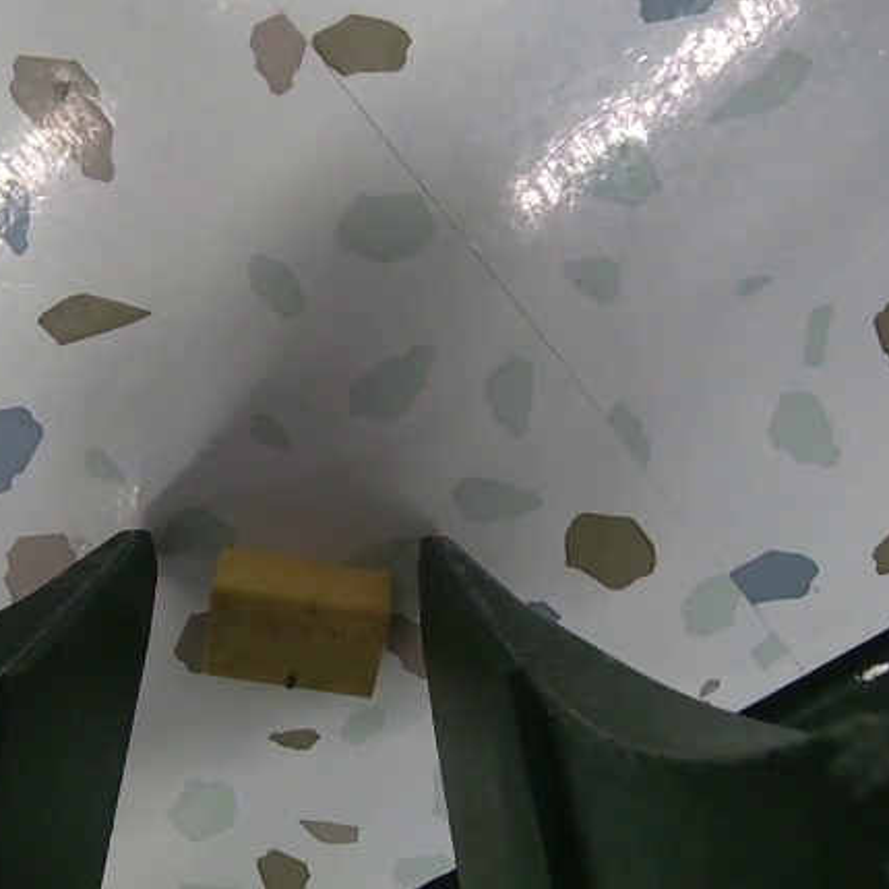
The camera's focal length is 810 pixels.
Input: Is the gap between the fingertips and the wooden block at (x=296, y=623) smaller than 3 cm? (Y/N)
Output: Y
